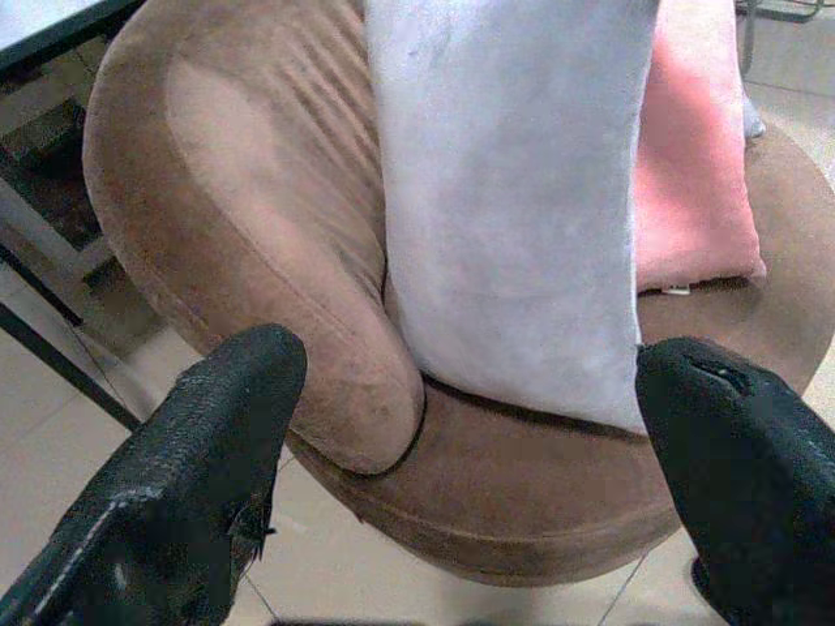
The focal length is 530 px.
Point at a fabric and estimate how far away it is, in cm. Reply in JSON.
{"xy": [509, 120], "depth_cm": 34.3}
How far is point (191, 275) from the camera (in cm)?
39.5
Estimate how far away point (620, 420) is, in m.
0.450
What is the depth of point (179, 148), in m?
0.432
